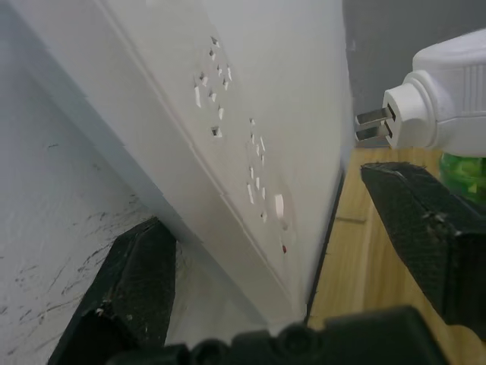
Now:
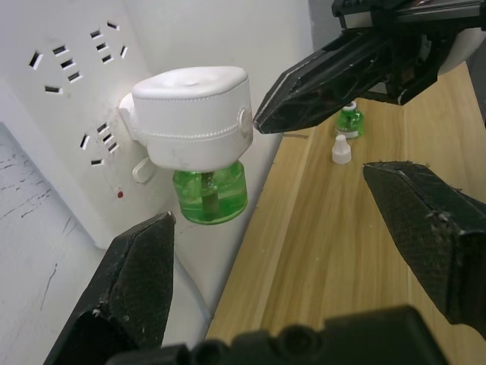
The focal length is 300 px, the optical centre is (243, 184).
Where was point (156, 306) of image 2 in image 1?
on the gripper
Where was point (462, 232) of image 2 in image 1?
on the gripper
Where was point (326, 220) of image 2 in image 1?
hidden
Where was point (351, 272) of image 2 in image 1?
out of view
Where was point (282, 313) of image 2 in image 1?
out of view
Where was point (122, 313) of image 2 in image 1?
on the gripper
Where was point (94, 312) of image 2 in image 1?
on the gripper
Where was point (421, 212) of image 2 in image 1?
on the gripper
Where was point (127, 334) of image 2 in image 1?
on the gripper
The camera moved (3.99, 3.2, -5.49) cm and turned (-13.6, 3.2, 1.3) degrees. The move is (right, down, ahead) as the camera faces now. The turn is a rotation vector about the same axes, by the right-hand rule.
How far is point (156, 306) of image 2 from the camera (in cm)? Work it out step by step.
Match in image 1: it moves with the camera, so can't triangulate
Depth ≈ 8.1 cm
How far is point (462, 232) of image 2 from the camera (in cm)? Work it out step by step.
Match in image 1: it moves with the camera, so can't triangulate
Depth ≈ 6.1 cm
